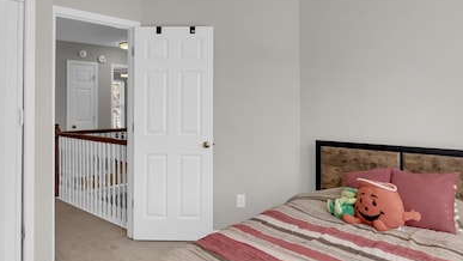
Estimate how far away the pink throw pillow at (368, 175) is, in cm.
267.8
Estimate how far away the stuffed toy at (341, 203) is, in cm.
243.8
